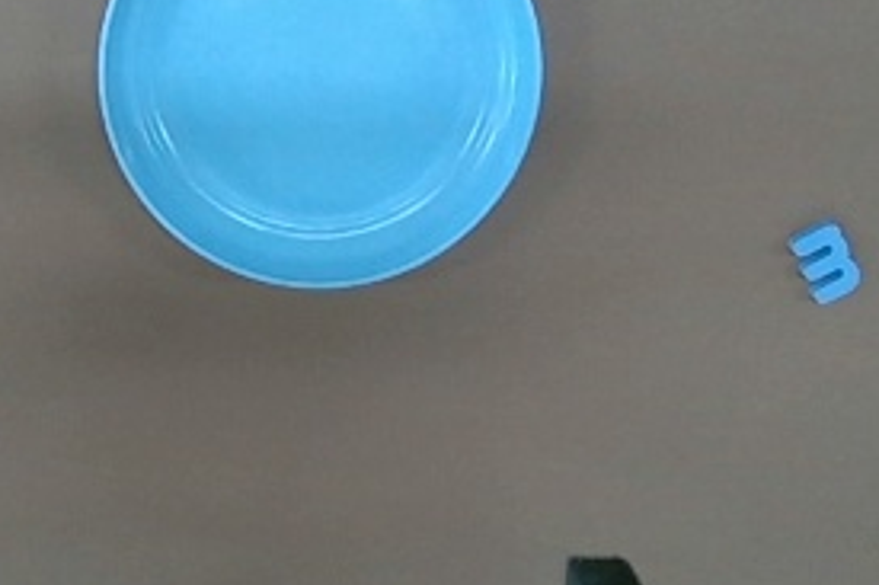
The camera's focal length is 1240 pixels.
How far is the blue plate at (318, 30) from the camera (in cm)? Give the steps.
Actual span: about 19.7 cm
Edge pixels: (100, 70), (541, 70)
Span in pixels = 541 - 100 = 441 px
Depth = focal length * actual span / span in pixels = 1240 * 19.7 / 441 = 55.4 cm
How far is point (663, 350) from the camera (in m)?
0.60
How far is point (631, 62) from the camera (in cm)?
57.7
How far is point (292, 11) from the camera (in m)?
0.56
